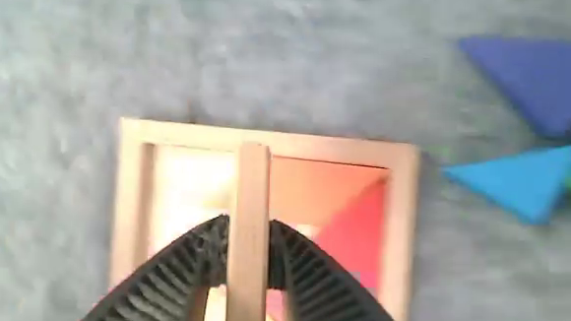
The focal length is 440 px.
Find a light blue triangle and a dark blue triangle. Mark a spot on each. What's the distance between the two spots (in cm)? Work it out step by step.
Light blue triangle: at (522, 178), depth ≈ 15.7 cm
Dark blue triangle: at (533, 74), depth ≈ 15.8 cm
Gap in the image plane ≈ 3.7 cm
Depth gap = 15.8 − 15.7 = 0.1 cm
Straight-line distance = √(gap in the image plane² + depth gap²) = √(3.7² + 0.1²) = 3.7 cm
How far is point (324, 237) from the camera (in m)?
0.174
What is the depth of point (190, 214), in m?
0.192
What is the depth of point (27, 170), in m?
0.211
